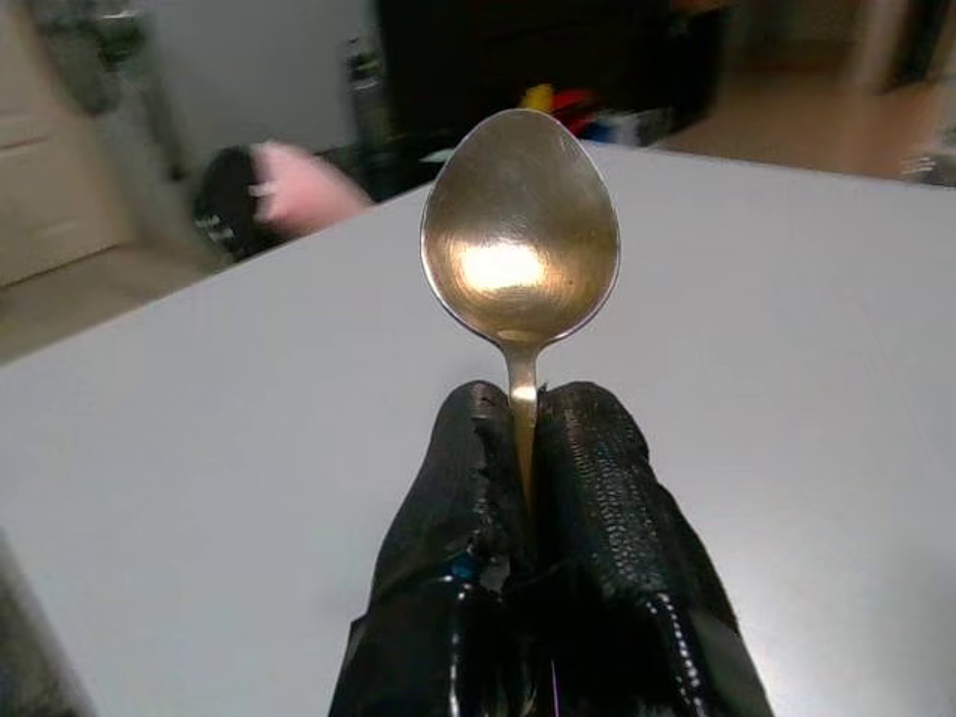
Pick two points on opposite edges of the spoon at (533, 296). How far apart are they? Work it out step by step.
Real span ~ 3.4 cm
Opposite edges: (467, 327), (619, 258)
Span in pixels = sqrt((619 - 467)**2 + (327 - 258)**2) = 167 px
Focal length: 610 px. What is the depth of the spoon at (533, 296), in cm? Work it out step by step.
Distance from the camera = focal length * real span / span in pixels = 610 * 3.4 / 167 = 12.4 cm
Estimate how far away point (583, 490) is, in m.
0.069
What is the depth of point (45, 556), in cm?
28.6
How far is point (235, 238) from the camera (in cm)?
83.1
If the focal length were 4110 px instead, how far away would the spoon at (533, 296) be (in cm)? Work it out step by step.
Distance from the camera = focal length * real span / span in pixels = 4110 * 3.4 / 167 = 83.7 cm
